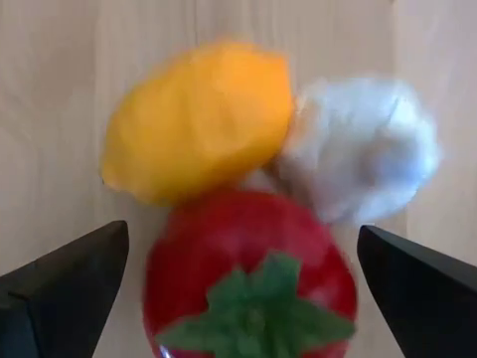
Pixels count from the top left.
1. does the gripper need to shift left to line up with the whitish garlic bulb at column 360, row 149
nope
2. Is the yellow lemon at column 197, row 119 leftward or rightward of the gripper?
left
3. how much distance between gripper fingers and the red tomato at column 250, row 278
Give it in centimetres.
2.9
